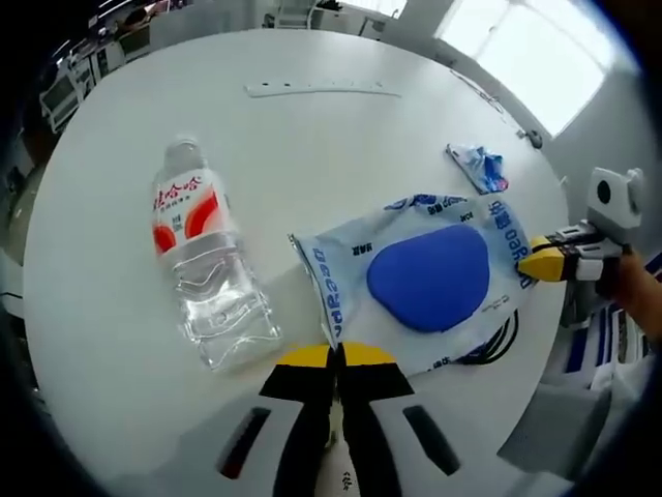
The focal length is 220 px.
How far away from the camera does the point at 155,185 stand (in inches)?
3.84

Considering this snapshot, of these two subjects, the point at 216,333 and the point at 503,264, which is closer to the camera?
the point at 216,333

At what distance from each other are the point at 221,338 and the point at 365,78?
0.482 m

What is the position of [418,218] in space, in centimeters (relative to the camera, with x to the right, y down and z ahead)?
(6.5, -2.2, 16.3)

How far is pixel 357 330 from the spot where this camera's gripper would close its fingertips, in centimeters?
1.6

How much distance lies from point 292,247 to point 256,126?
15.2 cm

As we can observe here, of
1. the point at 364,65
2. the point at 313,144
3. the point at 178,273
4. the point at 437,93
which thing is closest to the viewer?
the point at 178,273

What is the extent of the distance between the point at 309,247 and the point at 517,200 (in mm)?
458

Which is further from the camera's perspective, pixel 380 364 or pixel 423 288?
pixel 423 288

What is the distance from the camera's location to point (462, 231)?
160 mm

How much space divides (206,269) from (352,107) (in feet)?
0.962

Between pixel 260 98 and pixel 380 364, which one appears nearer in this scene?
pixel 380 364

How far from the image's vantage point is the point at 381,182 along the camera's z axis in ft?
0.713

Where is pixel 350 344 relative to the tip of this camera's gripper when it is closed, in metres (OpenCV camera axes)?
(0.010, 0.000, -0.019)

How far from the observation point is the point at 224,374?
0.369 feet

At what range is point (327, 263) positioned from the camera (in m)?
0.135

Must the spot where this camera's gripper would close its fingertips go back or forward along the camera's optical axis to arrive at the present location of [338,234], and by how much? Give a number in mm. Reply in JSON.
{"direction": "forward", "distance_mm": 21}

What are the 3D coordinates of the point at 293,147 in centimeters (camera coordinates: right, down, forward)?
(-4.5, -10.2, 20.5)

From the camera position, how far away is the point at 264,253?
15.4 centimetres

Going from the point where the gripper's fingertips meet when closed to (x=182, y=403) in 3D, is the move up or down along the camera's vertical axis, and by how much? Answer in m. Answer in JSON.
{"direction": "down", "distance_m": 0.057}

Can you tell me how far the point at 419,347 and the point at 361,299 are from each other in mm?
53

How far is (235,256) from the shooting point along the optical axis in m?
0.104

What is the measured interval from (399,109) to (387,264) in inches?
12.43

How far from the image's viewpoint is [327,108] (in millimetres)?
254

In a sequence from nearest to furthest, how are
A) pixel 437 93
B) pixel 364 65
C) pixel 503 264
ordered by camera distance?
1. pixel 503 264
2. pixel 364 65
3. pixel 437 93

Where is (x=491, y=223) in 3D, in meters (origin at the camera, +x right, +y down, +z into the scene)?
(0.143, -0.022, 0.164)

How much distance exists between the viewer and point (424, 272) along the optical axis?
139 mm
